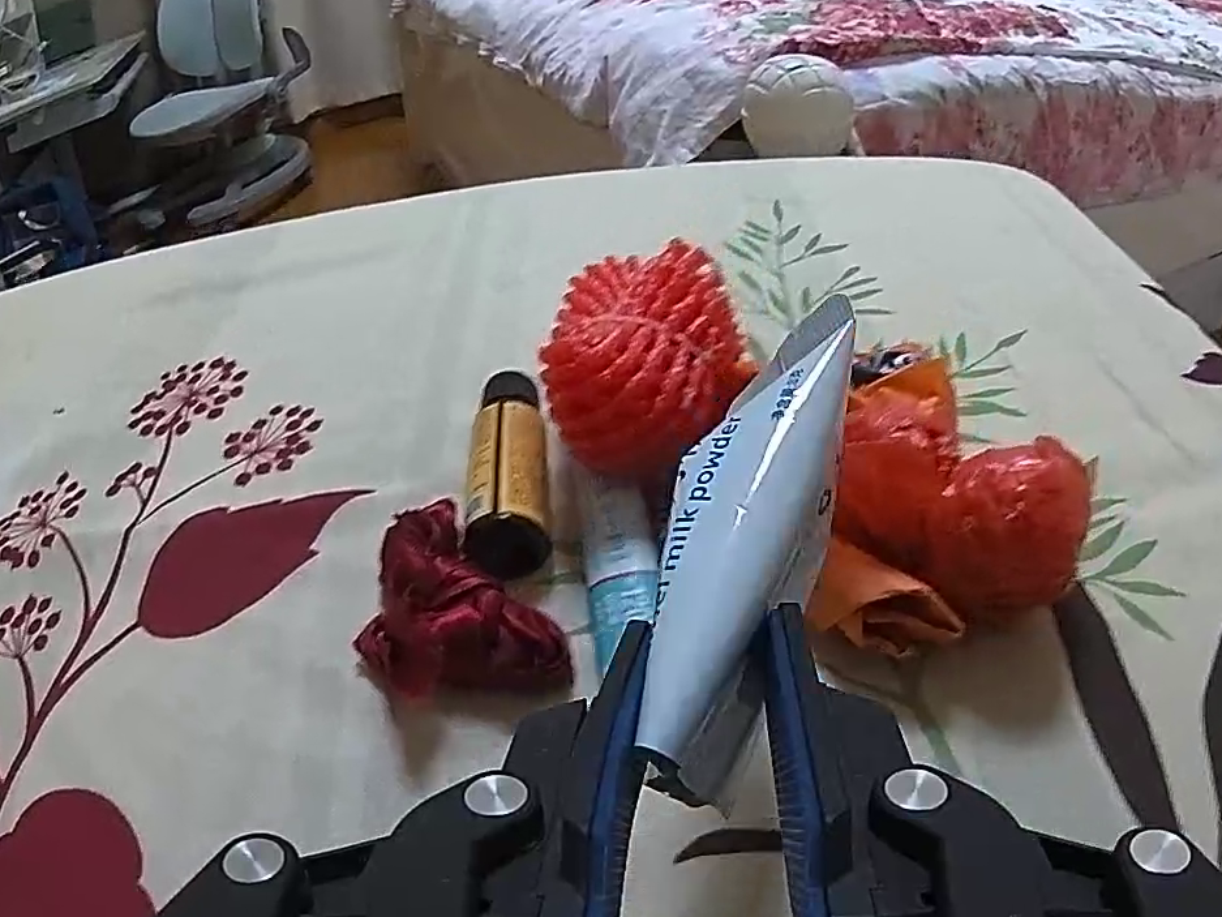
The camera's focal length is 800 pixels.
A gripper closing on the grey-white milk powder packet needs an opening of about 1 inch.
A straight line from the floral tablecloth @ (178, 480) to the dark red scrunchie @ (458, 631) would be 6 inches long.
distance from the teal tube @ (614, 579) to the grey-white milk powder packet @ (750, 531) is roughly 4 inches
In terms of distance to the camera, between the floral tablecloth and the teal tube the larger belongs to the floral tablecloth.
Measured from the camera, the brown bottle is 8 inches away.
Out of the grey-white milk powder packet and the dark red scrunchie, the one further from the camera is the dark red scrunchie.
